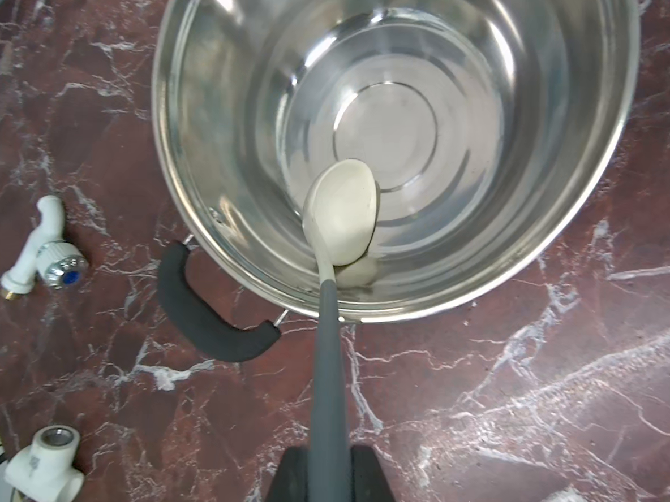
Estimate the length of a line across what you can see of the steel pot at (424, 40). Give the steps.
True span ≈ 25.3 cm
Opposite edges: (154, 115), (626, 115)
Span in the image = 626 − 154 = 472 px
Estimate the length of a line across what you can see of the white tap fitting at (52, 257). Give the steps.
True span ≈ 6.8 cm
Opposite edges: (25, 244), (83, 273)
Span in the image = √((83 − 25)² + (273 − 244)²) = 65 px
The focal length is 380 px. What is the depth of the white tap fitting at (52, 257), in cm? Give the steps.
Distance = focal length × true span / span in the image = 380 × 6.8 / 65 = 39.8 cm
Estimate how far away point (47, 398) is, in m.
0.402
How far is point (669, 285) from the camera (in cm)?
26.5
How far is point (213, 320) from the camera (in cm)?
21.5
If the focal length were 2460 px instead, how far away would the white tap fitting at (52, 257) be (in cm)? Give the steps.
Distance = focal length × true span / span in the image = 2460 × 6.8 / 65 = 257.4 cm
